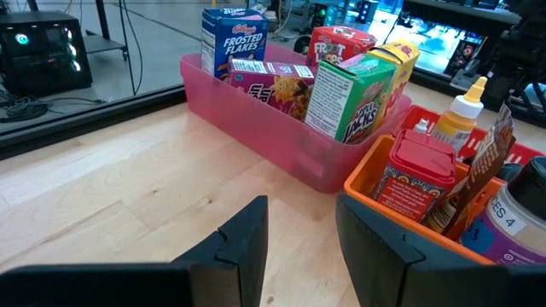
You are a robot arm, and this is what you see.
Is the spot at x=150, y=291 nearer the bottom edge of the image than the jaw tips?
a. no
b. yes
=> b
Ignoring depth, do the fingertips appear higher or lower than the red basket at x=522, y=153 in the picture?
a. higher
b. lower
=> b
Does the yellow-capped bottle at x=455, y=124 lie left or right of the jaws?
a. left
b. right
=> b
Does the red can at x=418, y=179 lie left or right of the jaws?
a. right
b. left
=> a
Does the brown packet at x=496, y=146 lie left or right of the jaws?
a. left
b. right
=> b
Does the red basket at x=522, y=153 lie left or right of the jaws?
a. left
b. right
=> b
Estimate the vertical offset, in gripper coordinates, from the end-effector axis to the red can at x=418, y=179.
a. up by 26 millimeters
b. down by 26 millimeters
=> b
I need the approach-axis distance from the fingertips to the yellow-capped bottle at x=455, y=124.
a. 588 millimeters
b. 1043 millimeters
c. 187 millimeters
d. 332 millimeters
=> c
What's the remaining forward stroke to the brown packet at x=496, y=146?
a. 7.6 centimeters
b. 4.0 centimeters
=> a
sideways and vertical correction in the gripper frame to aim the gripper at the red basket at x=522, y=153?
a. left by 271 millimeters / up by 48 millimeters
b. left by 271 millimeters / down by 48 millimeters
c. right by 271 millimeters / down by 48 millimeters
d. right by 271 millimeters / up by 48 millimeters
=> c
